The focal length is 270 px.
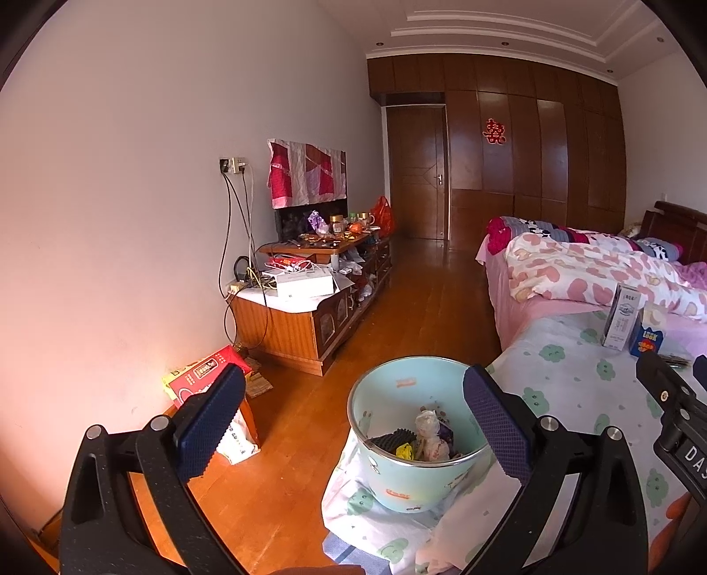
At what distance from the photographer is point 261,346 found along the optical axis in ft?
4.40

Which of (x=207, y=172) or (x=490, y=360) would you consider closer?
(x=207, y=172)

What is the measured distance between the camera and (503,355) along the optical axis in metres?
0.42

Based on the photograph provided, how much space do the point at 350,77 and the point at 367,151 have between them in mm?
995

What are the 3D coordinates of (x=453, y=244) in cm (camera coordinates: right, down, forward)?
(133.4, -62.5, 347.1)

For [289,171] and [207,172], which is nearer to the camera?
[207,172]

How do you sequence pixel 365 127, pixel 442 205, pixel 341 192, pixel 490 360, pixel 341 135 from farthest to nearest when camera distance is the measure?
pixel 442 205
pixel 365 127
pixel 341 135
pixel 341 192
pixel 490 360

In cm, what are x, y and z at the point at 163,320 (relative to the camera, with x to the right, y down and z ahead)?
(-78.2, 11.9, 91.9)

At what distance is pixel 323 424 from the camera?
100.4 centimetres

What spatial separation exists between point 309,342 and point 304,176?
0.94m

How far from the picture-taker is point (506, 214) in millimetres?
2991

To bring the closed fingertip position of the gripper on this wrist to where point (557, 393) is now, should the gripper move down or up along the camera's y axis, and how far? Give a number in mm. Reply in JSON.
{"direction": "down", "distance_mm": 116}

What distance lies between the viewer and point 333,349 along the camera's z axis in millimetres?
1362

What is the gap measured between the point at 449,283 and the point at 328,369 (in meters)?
1.51

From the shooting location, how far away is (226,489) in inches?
26.85

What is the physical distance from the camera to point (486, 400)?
0.300ft

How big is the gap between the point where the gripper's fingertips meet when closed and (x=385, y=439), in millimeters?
352

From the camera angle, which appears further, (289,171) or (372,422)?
(289,171)

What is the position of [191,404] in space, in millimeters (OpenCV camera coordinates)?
(-59, 42, 81)

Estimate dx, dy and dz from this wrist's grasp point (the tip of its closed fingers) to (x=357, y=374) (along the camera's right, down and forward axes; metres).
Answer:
(0.019, 0.376, 1.166)

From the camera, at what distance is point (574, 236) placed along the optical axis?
1.47 meters

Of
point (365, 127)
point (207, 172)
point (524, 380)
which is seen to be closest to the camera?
point (524, 380)

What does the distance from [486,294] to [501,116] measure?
2.33 m

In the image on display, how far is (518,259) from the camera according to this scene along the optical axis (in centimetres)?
121.7

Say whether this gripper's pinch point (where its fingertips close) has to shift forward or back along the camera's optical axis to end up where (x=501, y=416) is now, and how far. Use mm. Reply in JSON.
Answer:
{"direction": "back", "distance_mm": 51}

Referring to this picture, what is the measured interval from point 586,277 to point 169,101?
1.89m

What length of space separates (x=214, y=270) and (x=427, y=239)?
3.42 meters
